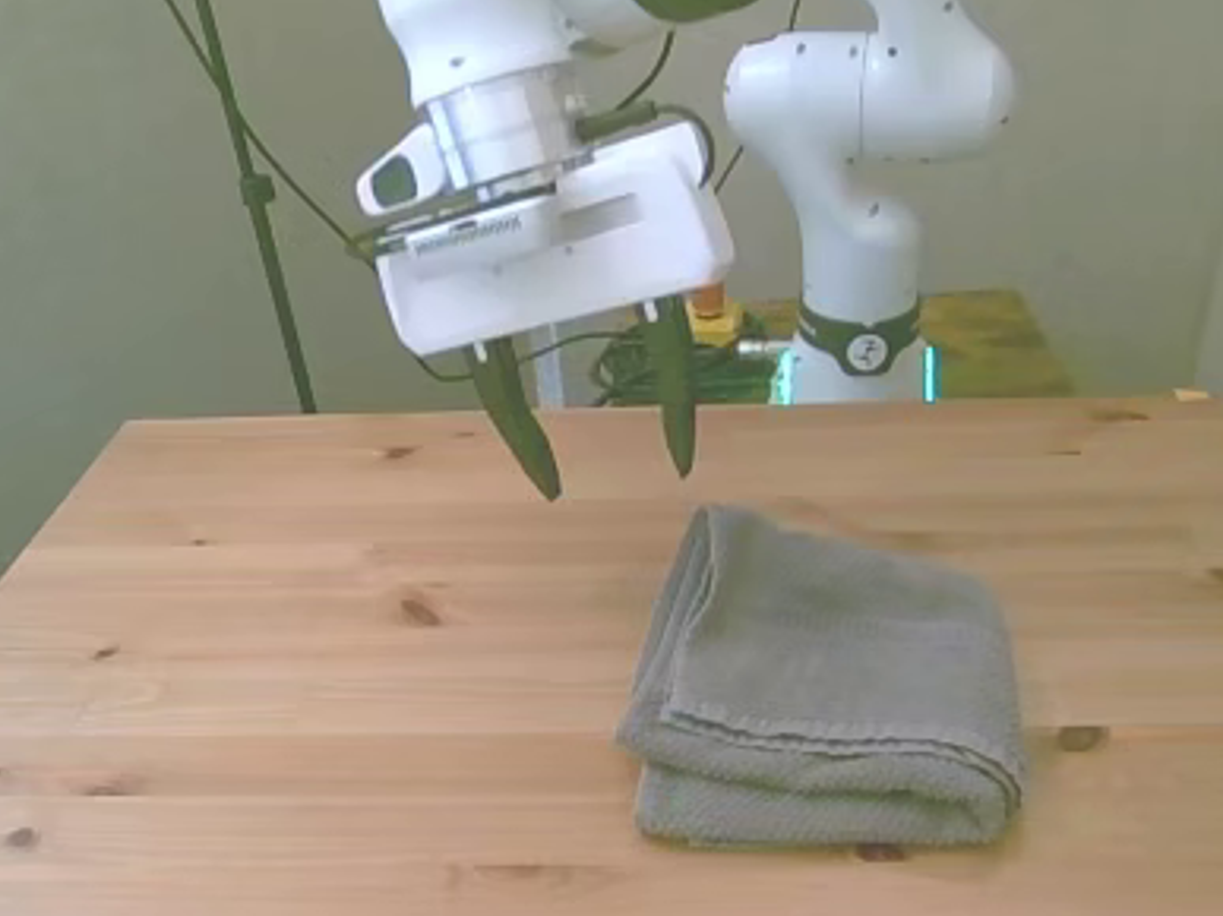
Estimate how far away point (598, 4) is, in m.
0.645
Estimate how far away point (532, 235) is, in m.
0.664
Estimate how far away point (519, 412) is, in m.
0.712
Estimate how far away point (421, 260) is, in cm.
69.5
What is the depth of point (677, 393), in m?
0.681
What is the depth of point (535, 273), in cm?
66.8
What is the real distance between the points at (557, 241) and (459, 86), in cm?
9.0
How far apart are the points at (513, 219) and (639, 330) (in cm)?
8.8
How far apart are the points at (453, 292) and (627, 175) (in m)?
0.126
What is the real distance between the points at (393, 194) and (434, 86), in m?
0.067
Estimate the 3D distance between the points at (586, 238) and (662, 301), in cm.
5.1
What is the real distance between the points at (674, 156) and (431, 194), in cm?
13.0
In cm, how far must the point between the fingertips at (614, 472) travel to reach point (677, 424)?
5.5
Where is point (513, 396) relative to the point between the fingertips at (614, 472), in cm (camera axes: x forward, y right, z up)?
-0.7, -5.7, 4.3
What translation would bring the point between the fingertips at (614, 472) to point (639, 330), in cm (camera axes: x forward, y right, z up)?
-5.1, 1.6, 7.4
